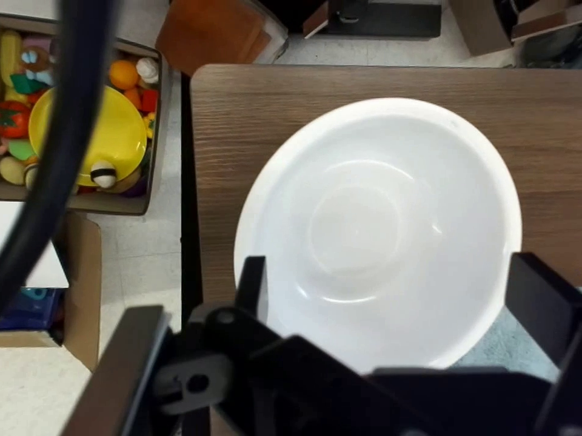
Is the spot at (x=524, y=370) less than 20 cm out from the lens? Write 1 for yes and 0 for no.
0
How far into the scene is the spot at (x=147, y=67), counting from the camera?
roughly 77.1 cm
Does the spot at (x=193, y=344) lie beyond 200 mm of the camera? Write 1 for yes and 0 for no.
0
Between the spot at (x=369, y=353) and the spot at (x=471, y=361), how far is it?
roughly 10.7 cm
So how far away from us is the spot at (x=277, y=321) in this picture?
roughly 31.6 cm
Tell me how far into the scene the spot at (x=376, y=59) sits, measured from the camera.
roughly 104.4 cm
